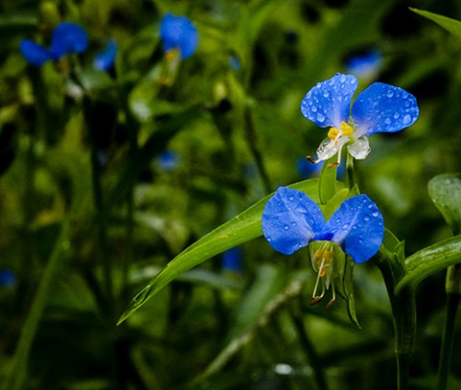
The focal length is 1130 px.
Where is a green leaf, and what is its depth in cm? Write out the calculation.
Pixel: (212, 246)
Edge pixels: (118, 321), (316, 179)
Apparent size = √((316 − 118)² + (321 − 179)²) = 244 px
Physical size ≈ 4.6 cm
Distance = focal length × physical size ÷ apparent size = 1130 × 4.6 ÷ 244 = 21.3 cm
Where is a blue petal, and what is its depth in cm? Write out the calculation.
Pixel: (290, 220)
Edge pixels: (280, 252), (300, 191)
Apparent size = √((300 − 280)² + (252 − 191)²) = 64 px
Physical size ≈ 1.1 cm
Distance = focal length × physical size ÷ apparent size = 1130 × 1.1 ÷ 64 = 19.4 cm
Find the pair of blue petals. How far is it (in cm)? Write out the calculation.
Pixel: (312, 226)
Edge pixels: (262, 217), (383, 231)
Apparent size = √((383 − 262)² + (231 − 217)²) = 122 px
Physical size ≈ 2.2 cm
Distance = focal length × physical size ÷ apparent size = 1130 × 2.2 ÷ 122 = 20.4 cm
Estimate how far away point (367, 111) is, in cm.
21.2
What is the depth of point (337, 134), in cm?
21.2
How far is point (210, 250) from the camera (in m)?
0.213
